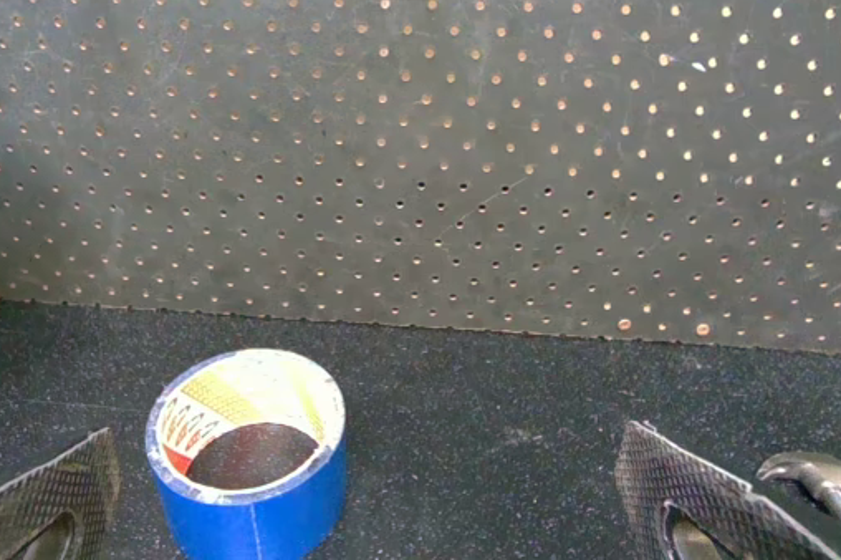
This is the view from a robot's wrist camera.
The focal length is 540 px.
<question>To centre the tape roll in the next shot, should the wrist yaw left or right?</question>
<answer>left</answer>
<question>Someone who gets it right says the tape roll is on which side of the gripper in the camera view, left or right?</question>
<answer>left</answer>
